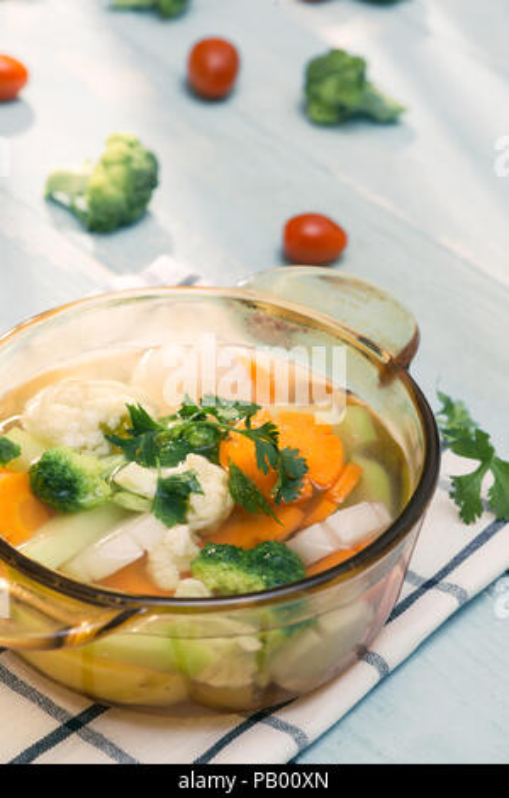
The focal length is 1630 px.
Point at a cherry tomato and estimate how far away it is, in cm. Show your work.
Pixel: (313, 240)
Opposite edges: (284, 238), (346, 241)
Apparent size = sqrt((346 - 284)**2 + (241 - 238)**2) = 62 px
True size ~ 2.7 cm
Depth = focal length * true size / apparent size = 1630 * 2.7 / 62 = 71.0 cm
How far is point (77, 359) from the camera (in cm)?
55.1
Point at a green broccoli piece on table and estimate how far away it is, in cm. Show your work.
Pixel: (107, 185)
Opposite edges: (61, 204), (156, 162)
Apparent size = sqrt((156 - 61)**2 + (204 - 162)**2) = 104 px
True size ~ 4.5 cm
Depth = focal length * true size / apparent size = 1630 * 4.5 / 104 = 70.5 cm
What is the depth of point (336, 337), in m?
0.538
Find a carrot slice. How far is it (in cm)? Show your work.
Pixel: (290, 437)
Opposite edges: (221, 449), (341, 452)
Apparent size = sqrt((341 - 221)**2 + (452 - 449)**2) = 120 px
True size ~ 3.8 cm
Depth = focal length * true size / apparent size = 1630 * 3.8 / 120 = 51.6 cm
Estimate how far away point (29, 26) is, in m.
0.885
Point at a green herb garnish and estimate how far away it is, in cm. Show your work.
Pixel: (206, 443)
Opposite edges: (129, 421), (306, 472)
Apparent size = sqrt((306 - 129)**2 + (472 - 421)**2) = 184 px
True size ~ 5.6 cm
Depth = focal length * true size / apparent size = 1630 * 5.6 / 184 = 49.6 cm
